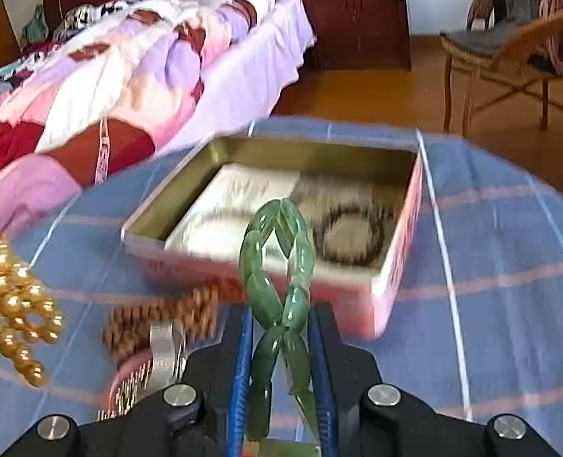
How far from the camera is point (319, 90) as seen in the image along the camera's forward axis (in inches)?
77.71

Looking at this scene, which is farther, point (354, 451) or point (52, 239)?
point (52, 239)

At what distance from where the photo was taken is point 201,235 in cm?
34.9

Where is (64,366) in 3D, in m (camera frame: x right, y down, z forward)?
(-0.161, 0.105, 0.268)

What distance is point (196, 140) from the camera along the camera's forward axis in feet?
3.344

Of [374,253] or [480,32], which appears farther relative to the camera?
[480,32]

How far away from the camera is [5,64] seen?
9.085ft

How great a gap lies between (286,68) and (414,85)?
2.153 ft

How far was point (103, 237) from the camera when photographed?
37.2 cm

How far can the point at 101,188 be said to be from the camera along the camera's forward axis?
42.9 cm

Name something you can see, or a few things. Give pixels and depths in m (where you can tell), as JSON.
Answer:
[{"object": "metal clasp", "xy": [164, 351], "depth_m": 0.242}, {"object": "green jade bracelet", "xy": [277, 276]}, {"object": "open pink tin box", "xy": [381, 303], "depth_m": 0.237}, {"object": "brown wooden bead string", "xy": [171, 317]}, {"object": "dark bead bracelet", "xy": [354, 236]}]

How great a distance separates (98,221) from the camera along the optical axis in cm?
38.9

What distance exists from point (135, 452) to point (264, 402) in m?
0.050

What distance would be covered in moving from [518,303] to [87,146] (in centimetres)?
71.3

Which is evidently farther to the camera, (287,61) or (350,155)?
(287,61)

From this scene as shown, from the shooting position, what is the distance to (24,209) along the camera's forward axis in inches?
23.47

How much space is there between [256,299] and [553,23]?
107.3 cm

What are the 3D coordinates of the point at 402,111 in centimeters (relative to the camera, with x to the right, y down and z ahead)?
(52.6, -50.2, 169.3)
